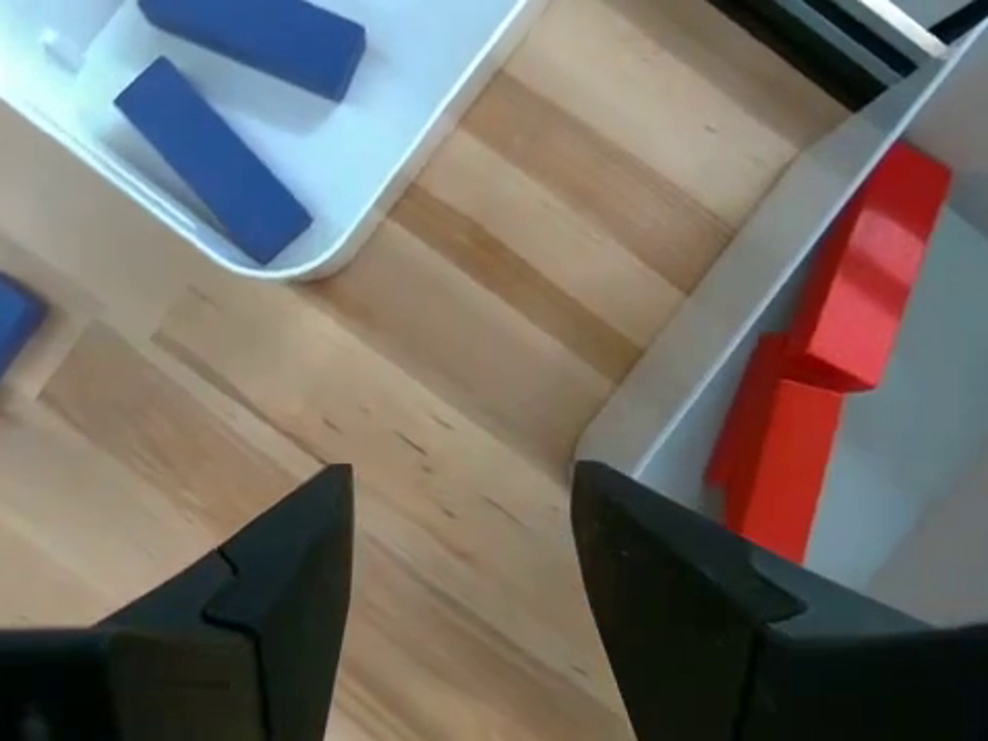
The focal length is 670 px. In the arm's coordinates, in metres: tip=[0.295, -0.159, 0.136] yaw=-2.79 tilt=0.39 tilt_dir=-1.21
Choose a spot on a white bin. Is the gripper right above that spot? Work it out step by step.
White bin: at (937, 524)
Where the gripper would land: (437, 434)
Gap right in the picture ≈ 0.196 m
Gap up in the picture ≈ -0.036 m
Picture right, in the arm's axes = (cos(yaw), sin(yaw)) = (cos(-2.79), sin(-2.79)) = (-0.939, -0.344)
Picture up, in the arm's axes = (-sin(yaw), cos(yaw)) = (0.344, -0.939)
Move = gap right × picture right + gap up × picture up = 0.196 × (-0.939, -0.344) + (-0.036) × (0.344, -0.939) = (-0.196, -0.034) m
New position = tip + move = (0.295, -0.159) + (-0.196, -0.034) = (0.099, -0.193) m
Distance to move = √((-0.196)² + (-0.034)²) = 0.199 m
Lined up (within 0.02 m)? 0.199 ≥ 0.02, so no
